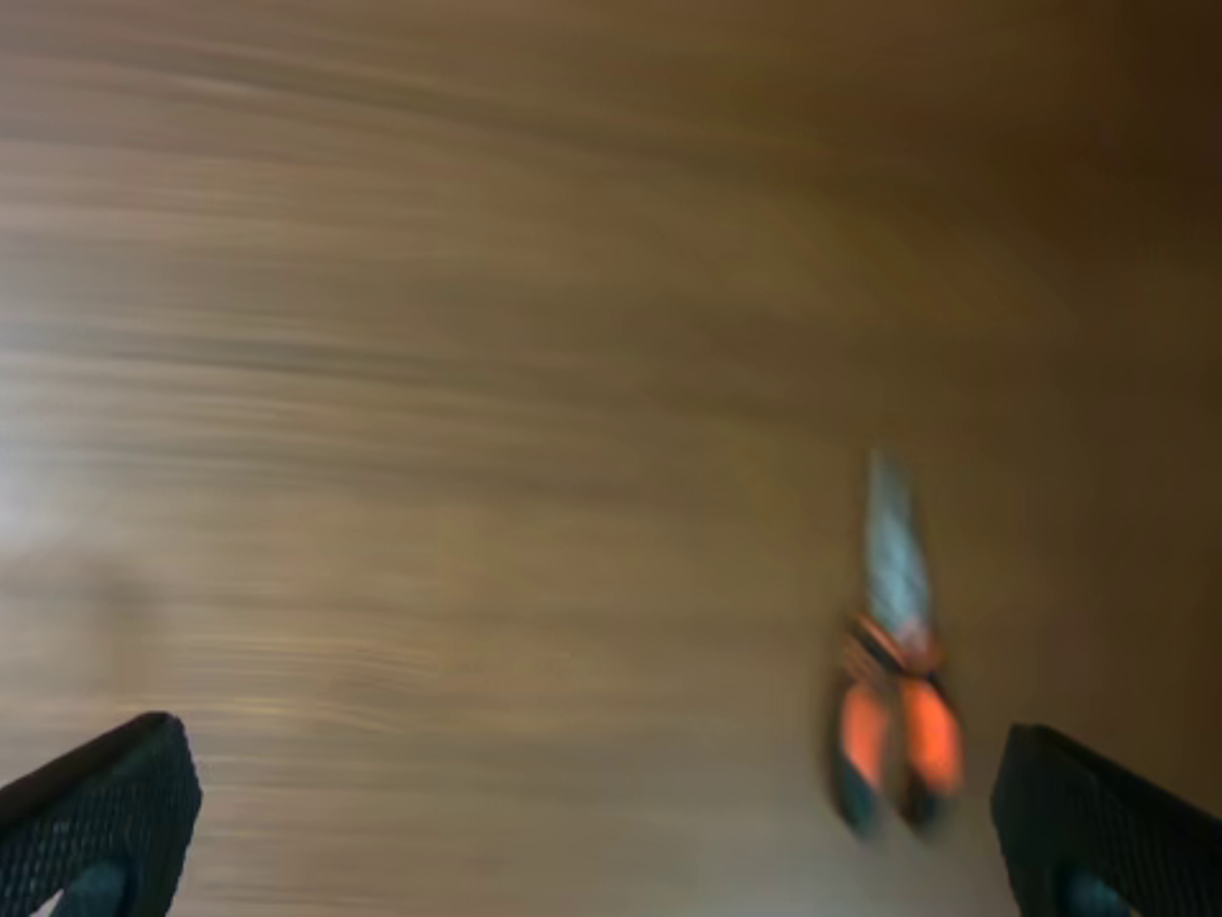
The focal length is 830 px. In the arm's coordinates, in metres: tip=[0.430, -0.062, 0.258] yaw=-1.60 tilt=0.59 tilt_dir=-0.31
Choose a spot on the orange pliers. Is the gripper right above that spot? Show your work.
Orange pliers: pixel (892, 704)
Where the gripper would land: (478, 619)
Error right in the picture ~ 0.191 m
Error up in the picture ~ -0.039 m
Picture right, in the arm's axes = (cos(yaw), sin(yaw)) = (cos(-1.60), sin(-1.60)) = (-0.029, -1.000)
Picture up, in the arm's axes = (-sin(yaw), cos(yaw)) = (1.000, -0.029)
Move = error right * picture right + error up * picture up = 0.191 * (-0.029, -1.000) + (-0.039) * (1.000, -0.029) = (-0.045, -0.190) m
Goal = tip + move = (0.430, -0.062) + (-0.045, -0.190) = (0.385, -0.252) m
Distance to move = sqrt((-0.045)**2 + (-0.190)**2) = 0.195 m
Lined up (within 0.02 m)? 0.195 >= 0.02, so no
